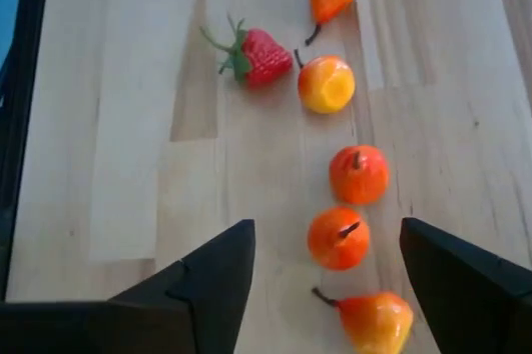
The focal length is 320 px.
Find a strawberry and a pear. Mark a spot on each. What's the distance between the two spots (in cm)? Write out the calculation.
Strawberry: at (261, 55), depth ≈ 18.0 cm
Pear: at (378, 316), depth ≈ 14.3 cm
Difference across the image ≈ 14.1 cm
Depth difference = 18.0 - 14.3 = 3.7 cm
Distance = √(difference across the image² + depth difference²) = √(14.1² + 3.7²) = 14.6 cm
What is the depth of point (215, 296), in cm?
6.9
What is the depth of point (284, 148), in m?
0.193
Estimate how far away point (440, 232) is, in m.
0.092
